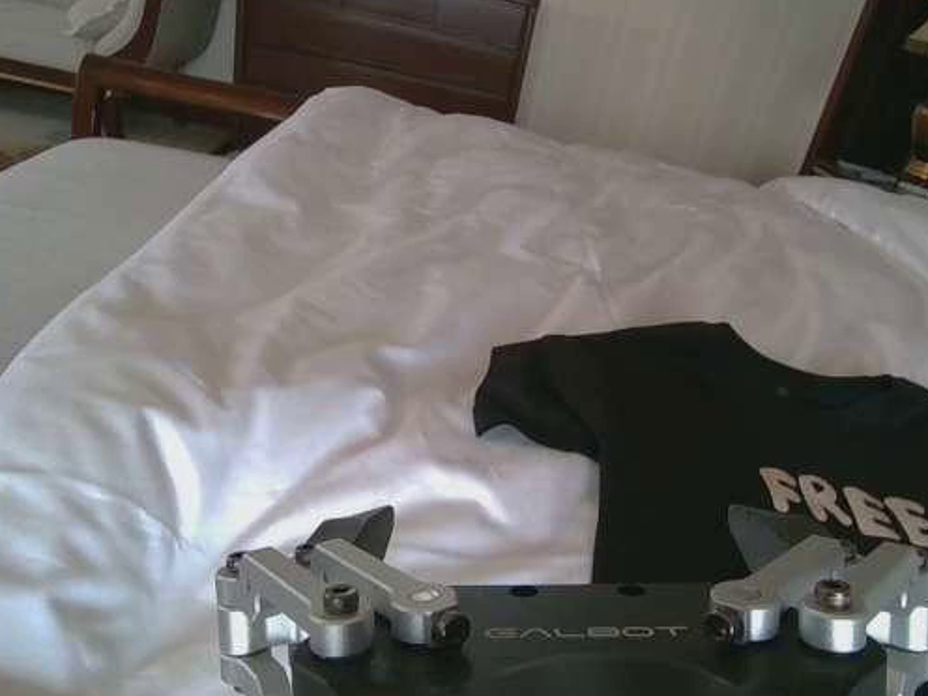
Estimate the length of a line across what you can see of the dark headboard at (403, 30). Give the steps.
True size ≈ 114.3 cm
Opposite edges: (238, 6), (528, 49)
Apparent size = √((528 − 238)² + (49 − 6)²) = 293 px
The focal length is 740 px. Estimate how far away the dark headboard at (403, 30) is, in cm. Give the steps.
Depth = focal length × true size / apparent size = 740 × 114.3 / 293 = 288.7 cm
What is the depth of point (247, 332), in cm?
56.8
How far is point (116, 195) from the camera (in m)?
1.248
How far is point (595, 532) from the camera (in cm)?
46.5
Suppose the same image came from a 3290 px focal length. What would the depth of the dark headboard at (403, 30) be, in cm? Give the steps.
Depth = focal length × true size / apparent size = 3290 × 114.3 / 293 = 1283.4 cm
